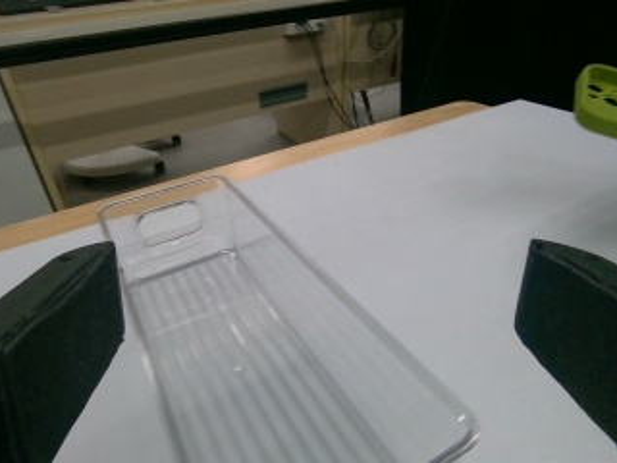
distance from camera to pixel column 243, row 298?

Close to 317 mm.

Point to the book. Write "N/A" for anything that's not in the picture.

N/A

i need the depth for the tray at column 268, row 355
Write "N/A" for anything that's not in the picture.

About 272 mm from the camera.

